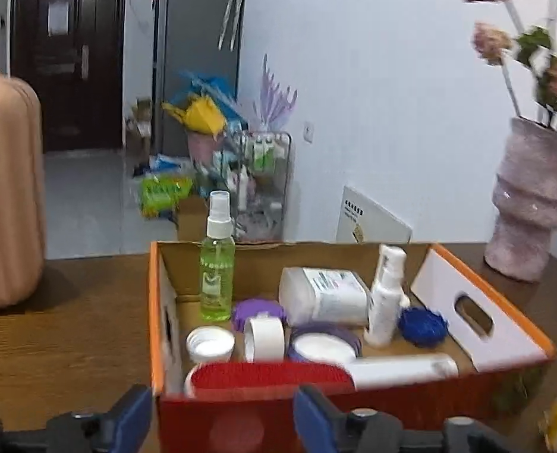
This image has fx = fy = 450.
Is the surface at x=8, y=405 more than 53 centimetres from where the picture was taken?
No
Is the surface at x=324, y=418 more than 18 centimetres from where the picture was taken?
No
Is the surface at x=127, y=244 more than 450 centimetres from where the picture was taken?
No
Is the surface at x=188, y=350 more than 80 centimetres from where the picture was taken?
No
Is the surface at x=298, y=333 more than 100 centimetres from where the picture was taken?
No
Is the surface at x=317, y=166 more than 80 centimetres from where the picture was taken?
Yes
